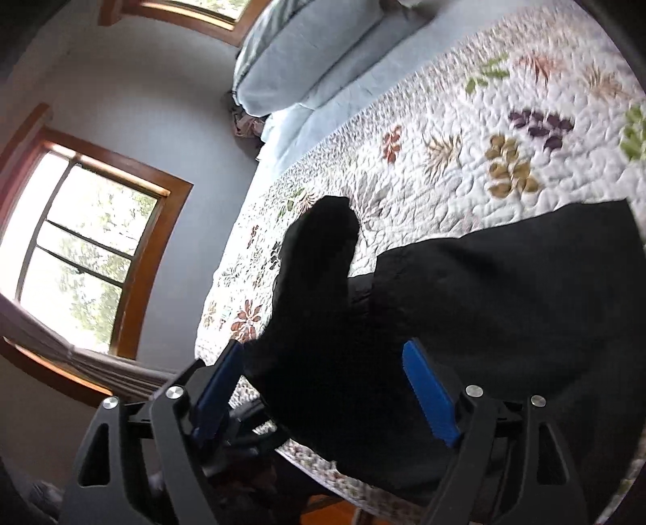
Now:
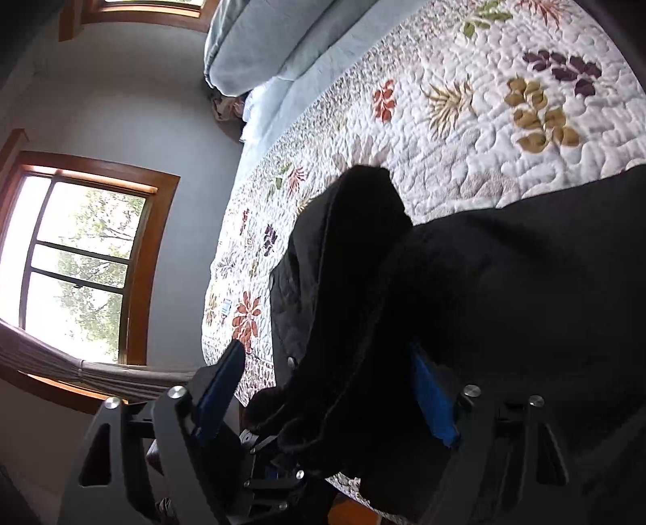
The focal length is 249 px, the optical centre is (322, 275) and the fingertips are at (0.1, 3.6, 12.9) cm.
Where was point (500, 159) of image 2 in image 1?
[473, 202]
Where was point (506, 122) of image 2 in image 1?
[483, 173]
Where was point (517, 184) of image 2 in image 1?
[482, 223]
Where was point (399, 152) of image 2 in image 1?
[398, 191]
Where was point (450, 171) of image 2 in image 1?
[434, 211]
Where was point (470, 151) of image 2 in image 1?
[452, 195]
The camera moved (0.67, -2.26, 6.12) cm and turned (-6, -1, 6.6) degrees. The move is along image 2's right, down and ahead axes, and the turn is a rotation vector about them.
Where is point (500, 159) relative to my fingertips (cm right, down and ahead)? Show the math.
Match in image 1: (473, 202)
Lens distortion: too large to triangulate
Depth ≈ 15.5 cm
Right of the camera ≈ 15.1 cm
Down from the camera ≈ -9.9 cm
Offset = (right, down, depth) - fingertips = (15.1, -9.9, 15.5) - (0.1, 3.6, 12.9) = (15.0, -13.5, 2.6) cm
If I closed now, would that point be between the fingertips? no
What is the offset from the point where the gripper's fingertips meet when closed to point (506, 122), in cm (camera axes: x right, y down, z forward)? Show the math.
Match in image 1: (483, 173)
Lens distortion: too large to triangulate
Depth ≈ 14.5 cm
Right of the camera ≈ 16.6 cm
Down from the camera ≈ -13.7 cm
Offset = (right, down, depth) - fingertips = (16.6, -13.7, 14.5) - (0.1, 3.6, 12.9) = (16.5, -17.3, 1.6) cm
If I closed now, would that point be between the fingertips? no
